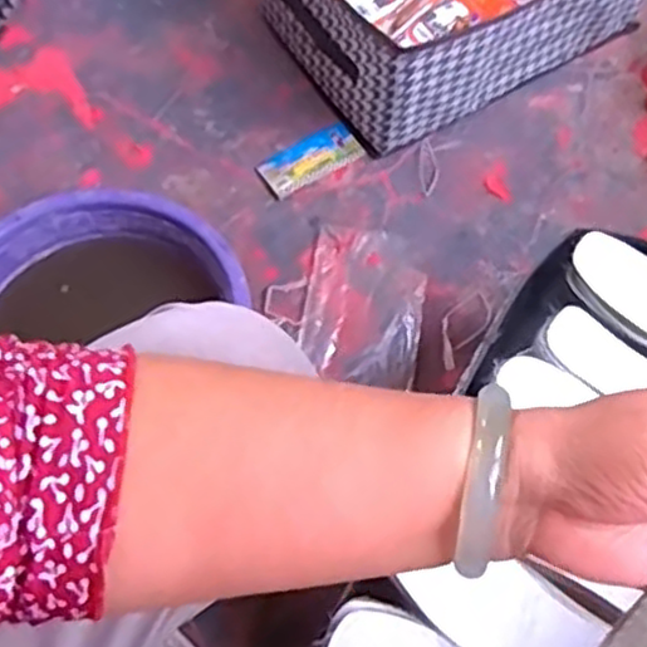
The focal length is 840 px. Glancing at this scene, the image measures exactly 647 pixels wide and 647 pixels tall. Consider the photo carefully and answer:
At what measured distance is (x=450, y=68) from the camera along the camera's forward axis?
34.78 inches

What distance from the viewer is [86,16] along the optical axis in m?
1.138

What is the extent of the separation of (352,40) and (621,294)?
404 mm

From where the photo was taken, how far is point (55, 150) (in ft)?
3.403

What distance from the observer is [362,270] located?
3.087ft

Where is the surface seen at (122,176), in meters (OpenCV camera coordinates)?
(-0.234, -0.174, 1.017)

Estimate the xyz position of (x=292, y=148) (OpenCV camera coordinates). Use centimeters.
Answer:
(-3.6, -21.1, 101.7)

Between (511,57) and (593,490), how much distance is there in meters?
0.758

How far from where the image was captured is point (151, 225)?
876mm

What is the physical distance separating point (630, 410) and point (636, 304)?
0.475 m

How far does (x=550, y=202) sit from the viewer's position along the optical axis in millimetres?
978

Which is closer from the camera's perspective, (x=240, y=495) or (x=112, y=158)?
(x=240, y=495)

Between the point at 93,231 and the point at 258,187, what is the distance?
200 millimetres

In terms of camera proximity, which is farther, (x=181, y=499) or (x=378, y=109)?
(x=378, y=109)

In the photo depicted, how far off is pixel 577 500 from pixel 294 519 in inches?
4.03

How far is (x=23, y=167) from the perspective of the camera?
1.028 meters

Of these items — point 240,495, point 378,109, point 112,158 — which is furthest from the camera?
point 112,158

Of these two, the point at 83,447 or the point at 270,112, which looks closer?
the point at 83,447

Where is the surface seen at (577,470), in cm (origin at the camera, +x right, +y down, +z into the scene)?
(9.1, 5.2, 29.5)

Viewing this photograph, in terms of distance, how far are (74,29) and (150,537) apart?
97.5 cm

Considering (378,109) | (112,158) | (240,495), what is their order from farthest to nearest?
(112,158) → (378,109) → (240,495)

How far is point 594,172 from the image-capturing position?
1005mm

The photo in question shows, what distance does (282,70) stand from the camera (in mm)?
1060
